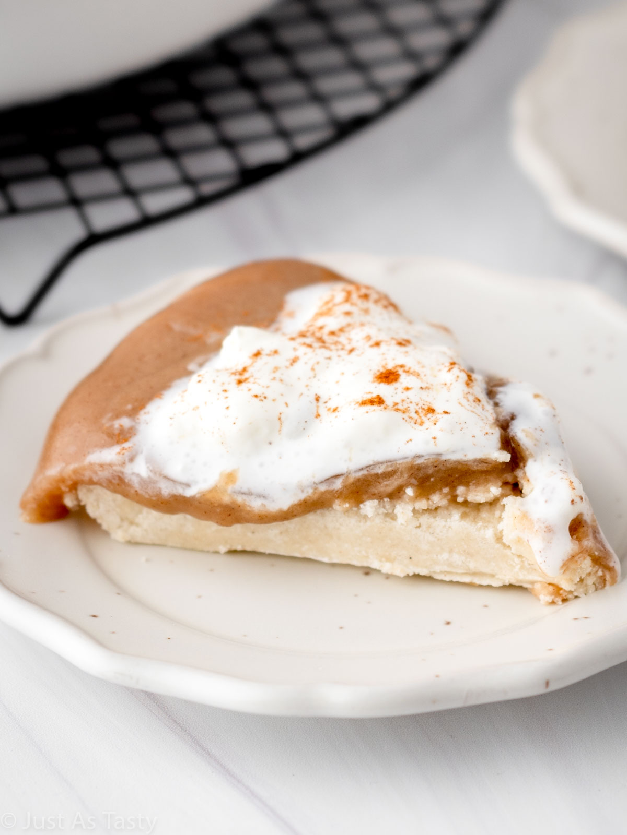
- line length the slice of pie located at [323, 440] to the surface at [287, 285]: 6.8 cm.
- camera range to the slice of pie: 29.9 cm.
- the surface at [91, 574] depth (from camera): 30.5 cm.
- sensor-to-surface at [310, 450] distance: 30.0 cm.
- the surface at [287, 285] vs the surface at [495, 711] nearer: The surface at [495, 711].
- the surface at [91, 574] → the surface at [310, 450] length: 5.3 cm.
